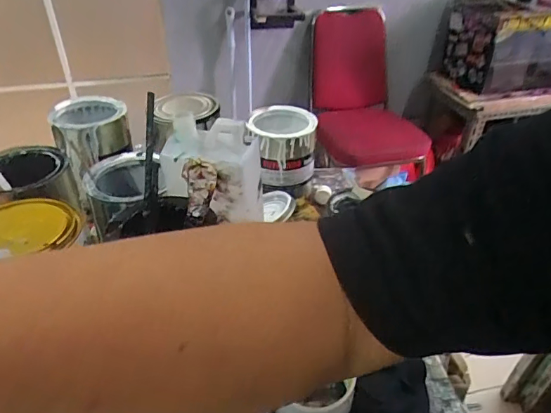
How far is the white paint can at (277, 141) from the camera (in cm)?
71.7
